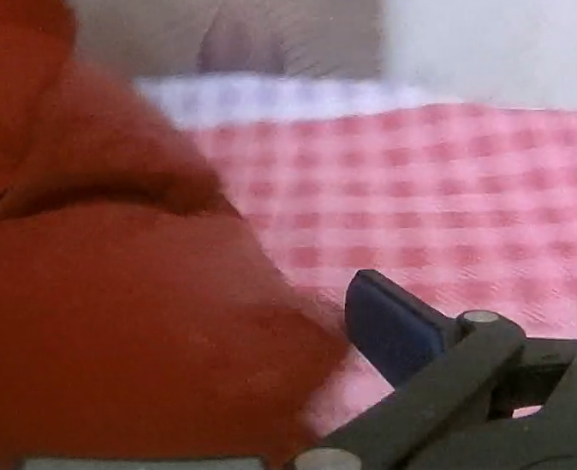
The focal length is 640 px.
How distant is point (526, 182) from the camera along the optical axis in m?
0.329

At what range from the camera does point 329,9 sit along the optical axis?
1.117 ft

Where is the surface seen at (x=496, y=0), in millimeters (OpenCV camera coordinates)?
(117, -120, 315)

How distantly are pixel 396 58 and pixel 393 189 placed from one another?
3.12 inches

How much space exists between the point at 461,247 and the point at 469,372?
224 mm

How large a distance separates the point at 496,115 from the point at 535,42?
0.053 metres

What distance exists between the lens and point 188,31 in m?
0.372

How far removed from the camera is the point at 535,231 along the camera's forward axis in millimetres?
304

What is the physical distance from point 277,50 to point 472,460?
33.3 centimetres

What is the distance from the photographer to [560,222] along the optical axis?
1.004ft

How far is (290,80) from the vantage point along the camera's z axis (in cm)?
39.4

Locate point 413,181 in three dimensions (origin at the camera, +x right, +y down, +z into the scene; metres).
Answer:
(0.069, -0.027, 0.341)

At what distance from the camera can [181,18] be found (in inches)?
14.41

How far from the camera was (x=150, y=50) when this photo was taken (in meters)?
0.392

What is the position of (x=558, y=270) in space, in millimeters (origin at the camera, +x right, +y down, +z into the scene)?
(129, 20, 283)

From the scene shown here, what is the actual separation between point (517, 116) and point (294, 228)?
155mm

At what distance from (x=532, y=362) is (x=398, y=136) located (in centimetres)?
28.9

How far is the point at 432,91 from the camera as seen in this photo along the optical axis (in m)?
0.369
